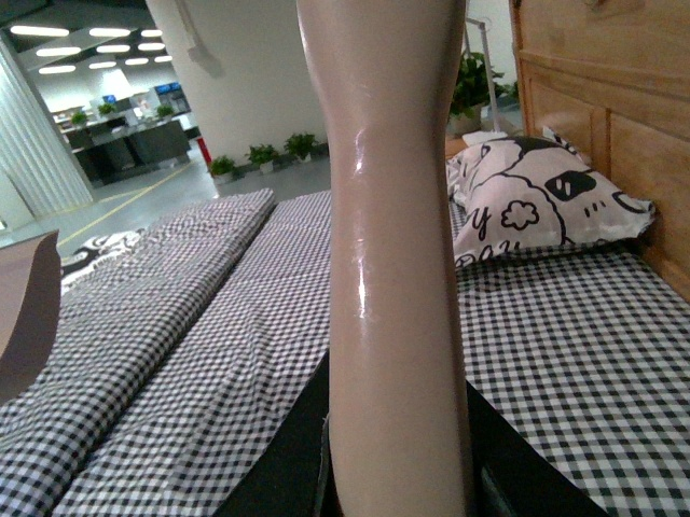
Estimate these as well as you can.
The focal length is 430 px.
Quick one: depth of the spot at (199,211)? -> 178.1 cm
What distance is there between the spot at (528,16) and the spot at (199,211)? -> 135.2 cm
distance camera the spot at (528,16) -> 119.6 cm
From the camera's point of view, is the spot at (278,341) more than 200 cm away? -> No
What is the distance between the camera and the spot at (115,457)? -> 72.8 cm
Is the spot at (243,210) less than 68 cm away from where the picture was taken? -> No
